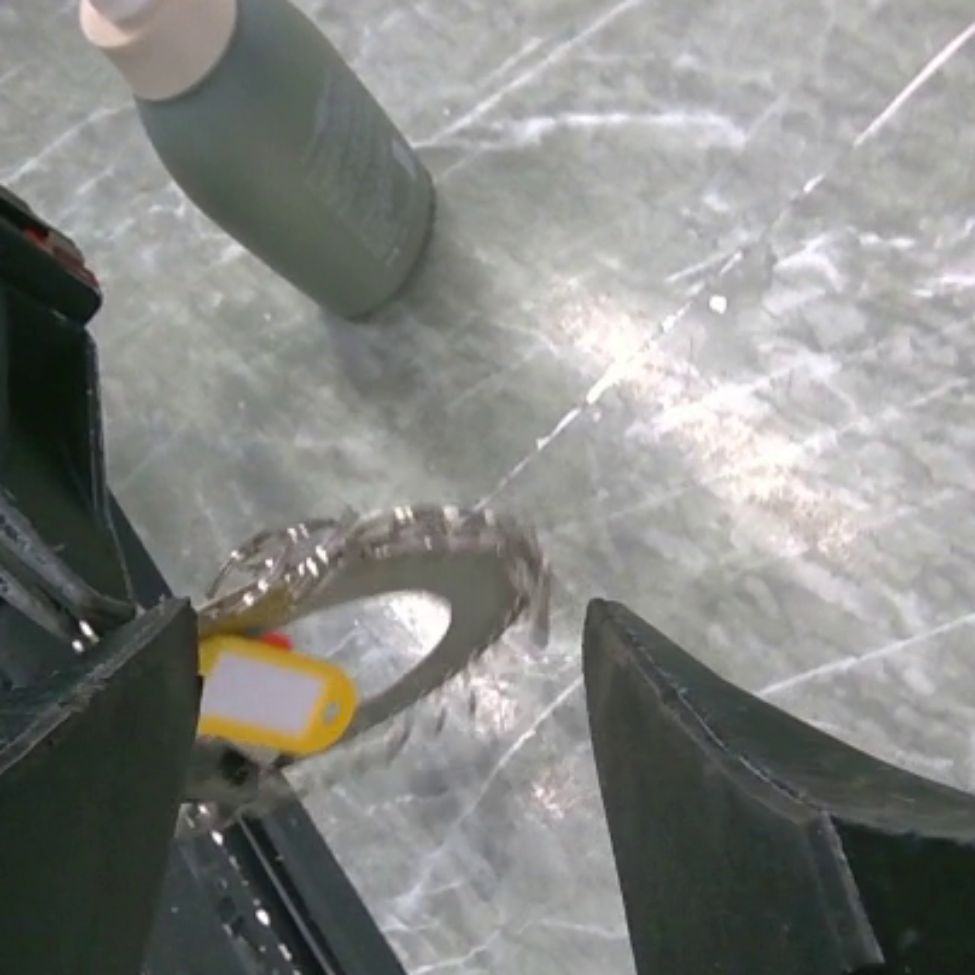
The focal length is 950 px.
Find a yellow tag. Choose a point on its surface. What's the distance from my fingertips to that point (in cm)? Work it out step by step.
Where the fingertips would meet: pixel (386, 622), depth: about 14.9 cm
Yellow tag: pixel (276, 701), depth: about 20.3 cm
Forward = object depth - fingertip depth = 20.3 - 14.9 = 5.4 cm
Right of the fingertips: about -2.5 cm
Down from the fingertips: about 2.4 cm
Distance = sqrt(forward^2 + right^2 + down^2) = sqrt(5.4^2 + (-2.5)^2 + 2.4^2) = 6.4 cm
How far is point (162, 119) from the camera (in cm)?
31.5
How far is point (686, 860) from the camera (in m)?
0.092
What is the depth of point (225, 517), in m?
0.436
